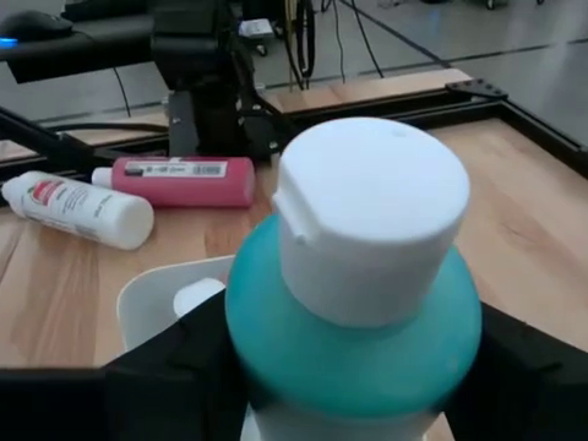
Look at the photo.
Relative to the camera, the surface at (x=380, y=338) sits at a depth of 6.3 centimeters.
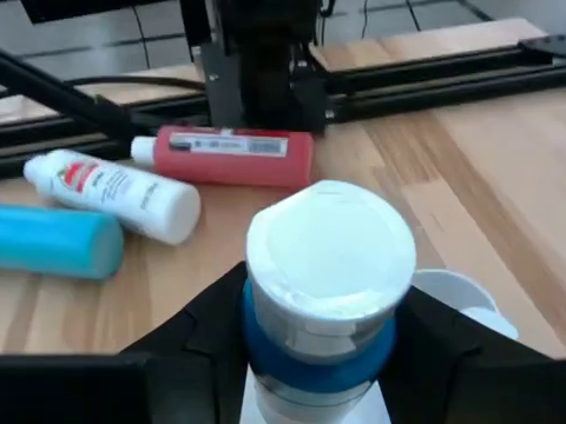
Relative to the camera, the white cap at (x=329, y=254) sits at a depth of 6.8 centimeters.
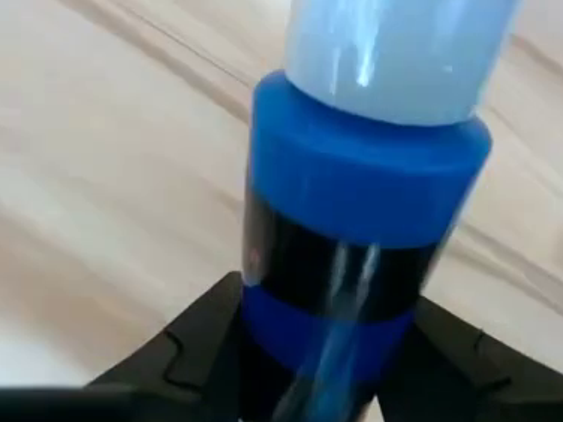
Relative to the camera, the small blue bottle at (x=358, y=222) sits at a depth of 6.4 centimeters.
